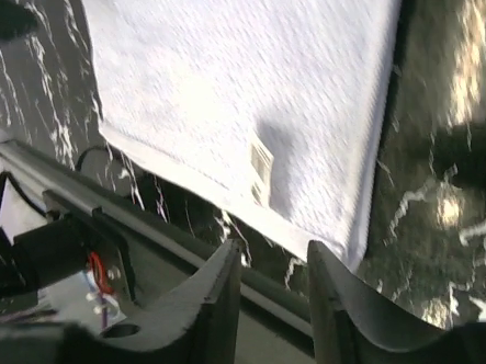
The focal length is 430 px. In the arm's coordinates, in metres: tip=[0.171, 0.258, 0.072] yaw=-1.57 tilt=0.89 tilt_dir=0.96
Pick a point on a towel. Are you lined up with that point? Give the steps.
Towel: at (244, 40)
Where the gripper would land if it went straight down: (371, 201)
Gap right in the picture ~ -0.076 m
Gap up in the picture ~ 0.064 m
Picture right, in the arm's axes = (cos(yaw), sin(yaw)) = (cos(-1.57), sin(-1.57)) = (0.001, -1.000)
Picture up, in the arm's axes = (-sin(yaw), cos(yaw)) = (1.000, 0.001)
Move = gap right * picture right + gap up * picture up = -0.076 * (0.001, -1.000) + 0.064 * (1.000, 0.001) = (0.064, 0.076) m
Goal = tip + move = (0.171, 0.258) + (0.064, 0.076) = (0.235, 0.334) m
Length of the move = sqrt(0.064**2 + 0.076**2) = 0.099 m
Lined up (within 0.02 m)? 0.099 >= 0.02, so no
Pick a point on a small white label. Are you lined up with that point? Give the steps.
Small white label: at (260, 157)
Where the gripper would land if it went straight down: (371, 201)
Gap right in the picture ~ -0.070 m
Gap up in the picture ~ 0.005 m
Picture right, in the arm's axes = (cos(yaw), sin(yaw)) = (cos(-1.57), sin(-1.57)) = (0.001, -1.000)
Picture up, in the arm's axes = (-sin(yaw), cos(yaw)) = (1.000, 0.001)
Move = gap right * picture right + gap up * picture up = -0.070 * (0.001, -1.000) + 0.005 * (1.000, 0.001) = (0.005, 0.070) m
Goal = tip + move = (0.171, 0.258) + (0.005, 0.070) = (0.176, 0.328) m
Length of the move = sqrt(0.005**2 + 0.070**2) = 0.070 m
Lined up (within 0.02 m)? 0.070 >= 0.02, so no
